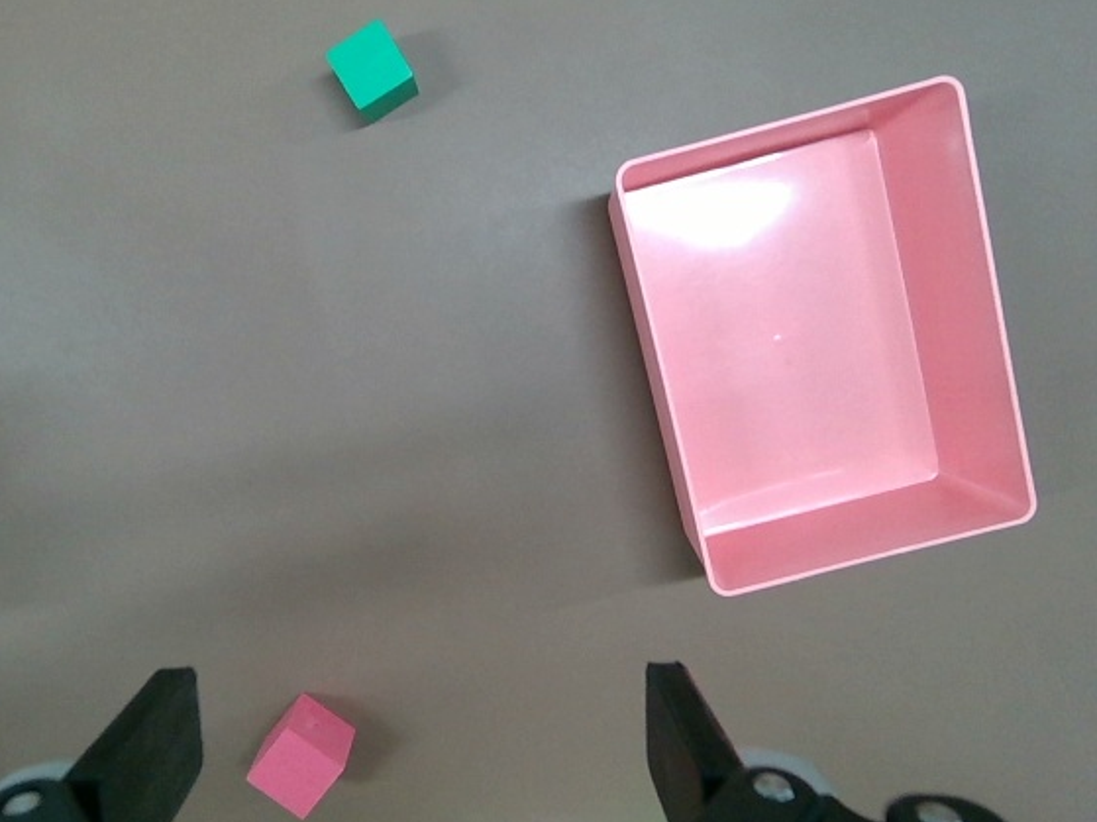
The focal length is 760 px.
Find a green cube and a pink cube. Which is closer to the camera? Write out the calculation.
Green cube: at (371, 67), depth: about 55.7 cm
Pink cube: at (301, 760), depth: about 61.3 cm
Comparison: 55.7 < 61.3
Closer: green cube
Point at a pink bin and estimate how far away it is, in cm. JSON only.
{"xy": [807, 254], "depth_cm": 61.7}
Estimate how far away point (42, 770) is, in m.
0.688
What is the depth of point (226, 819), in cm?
69.2
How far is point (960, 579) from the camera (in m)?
0.649
